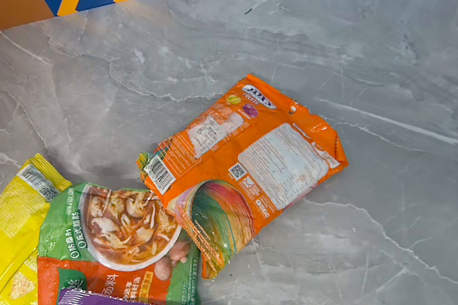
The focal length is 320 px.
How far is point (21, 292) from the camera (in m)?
0.270
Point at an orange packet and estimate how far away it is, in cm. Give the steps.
Pixel: (245, 161)
Endpoints: (175, 216), (313, 114)
Size in the image = √((313 - 175)² + (216 - 114)²) = 172 px
Physical size ≈ 15.6 cm
Distance from the camera = focal length · physical size / size in the image = 320 · 15.6 / 172 = 29.0 cm
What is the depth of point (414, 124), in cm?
29.0
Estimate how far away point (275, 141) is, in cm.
27.6
